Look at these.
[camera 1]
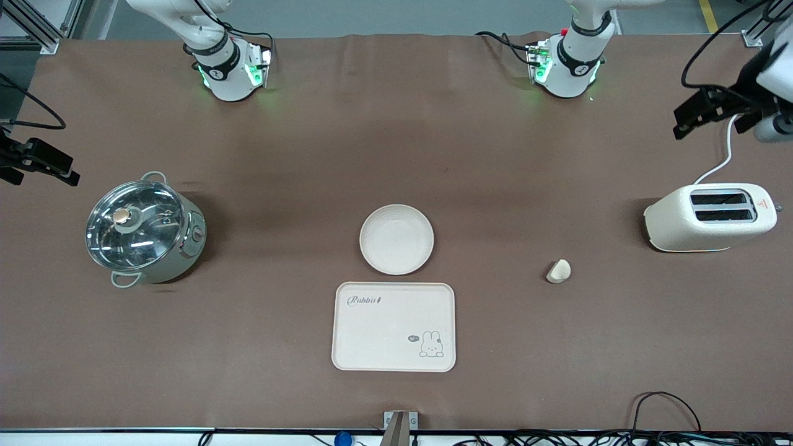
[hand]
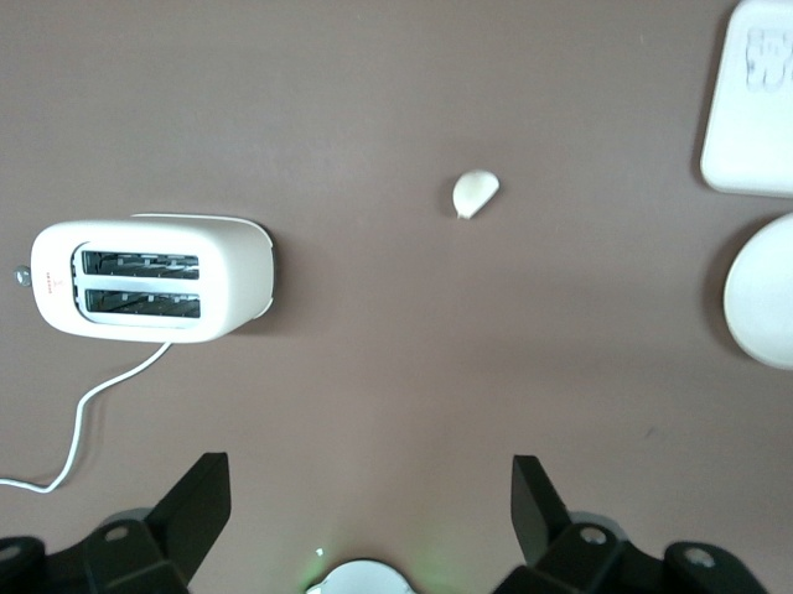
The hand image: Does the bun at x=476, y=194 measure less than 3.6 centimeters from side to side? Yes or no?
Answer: no
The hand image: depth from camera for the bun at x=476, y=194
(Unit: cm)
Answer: 61.0 centimeters
